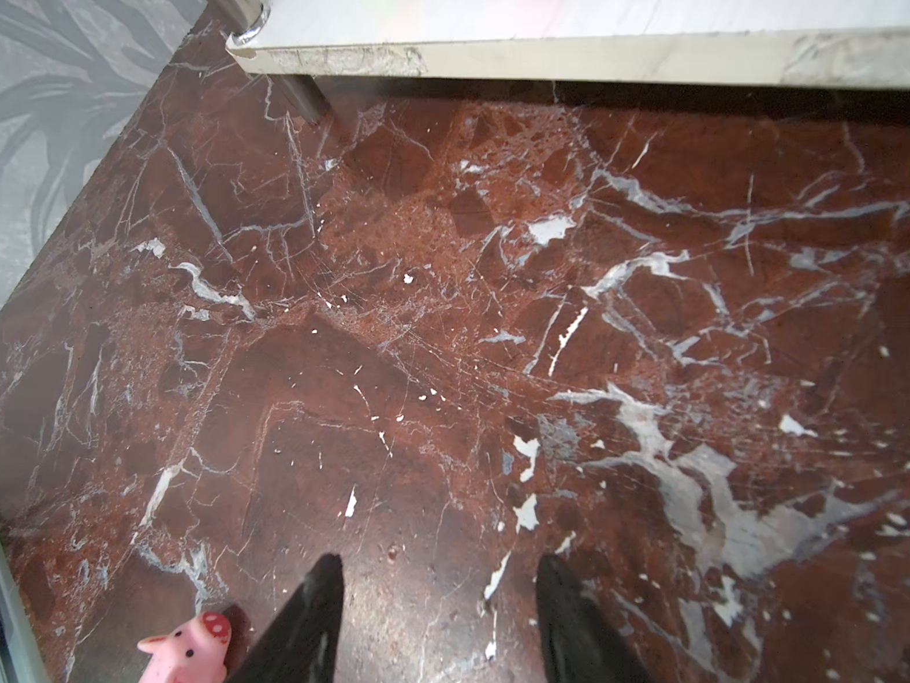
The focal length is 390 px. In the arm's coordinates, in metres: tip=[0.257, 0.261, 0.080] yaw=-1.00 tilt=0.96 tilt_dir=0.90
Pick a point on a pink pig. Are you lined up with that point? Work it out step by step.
Pink pig: at (185, 668)
Spot straight below the gripper: (504, 557)
Gap right in the image ≈ -0.137 m
Gap up in the image ≈ -0.041 m
Image right, in the arm's axes = (cos(yaw), sin(yaw)) = (cos(-1.00), sin(-1.00)) = (0.540, -0.841)
Image up, in the arm's axes = (-sin(yaw), cos(yaw)) = (0.841, 0.540)
Move = gap right × image right + gap up × image up = -0.137 × (0.540, -0.841) + (-0.041) × (0.841, 0.540) = (-0.108, 0.093) m
Goal = tip + move = (0.257, 0.261) + (-0.108, 0.093) = (0.149, 0.354) m
Distance to move = √((-0.108)² + 0.093²) = 0.143 m
Lined up (within 0.02 m)? 0.143 ≥ 0.02, so no
